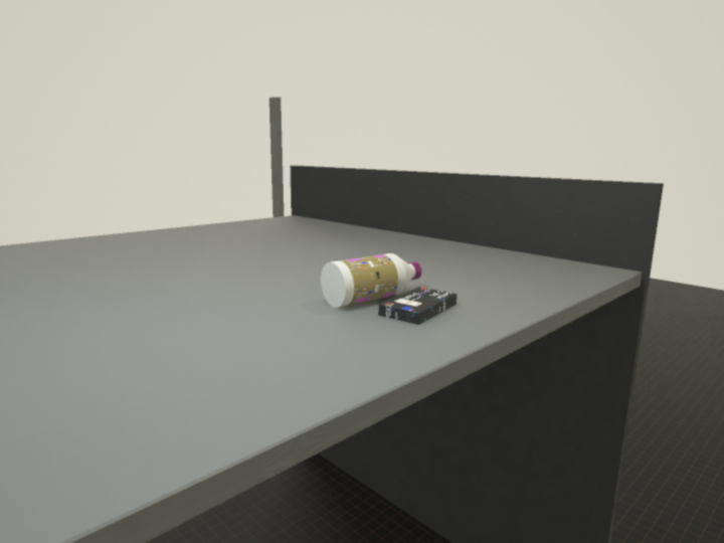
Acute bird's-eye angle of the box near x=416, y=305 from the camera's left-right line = 54 deg
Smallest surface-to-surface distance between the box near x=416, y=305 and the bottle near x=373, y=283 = 1.3 centimeters
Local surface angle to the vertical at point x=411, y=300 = 90 deg
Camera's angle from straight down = 76 deg
